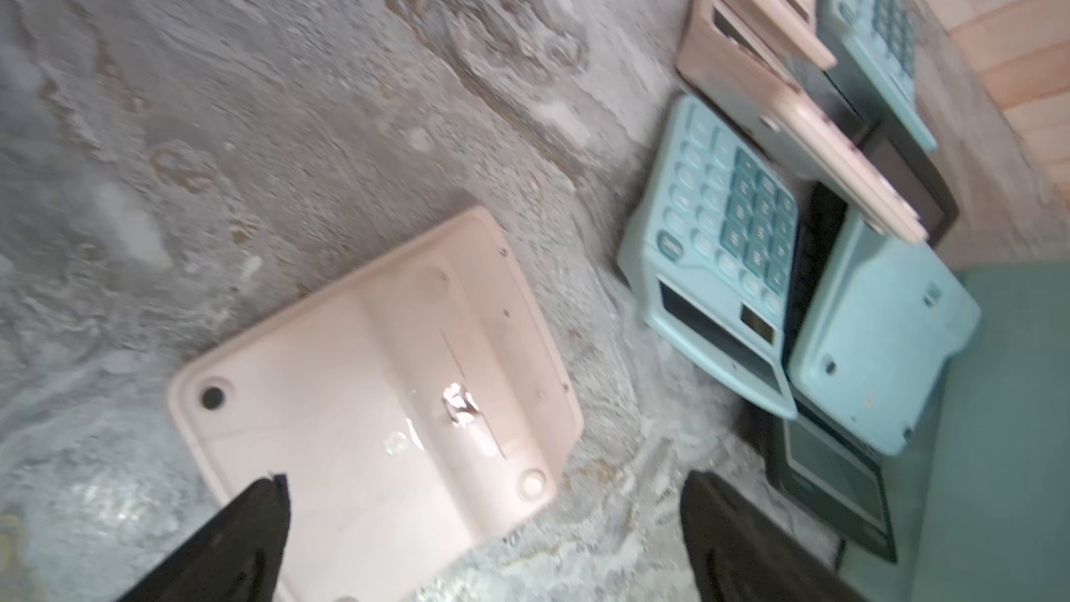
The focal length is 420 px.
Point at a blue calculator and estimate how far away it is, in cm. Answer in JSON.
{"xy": [707, 243], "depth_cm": 22.4}
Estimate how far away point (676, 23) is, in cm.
25.6
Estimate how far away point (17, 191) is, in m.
0.135
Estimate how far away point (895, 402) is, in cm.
25.6
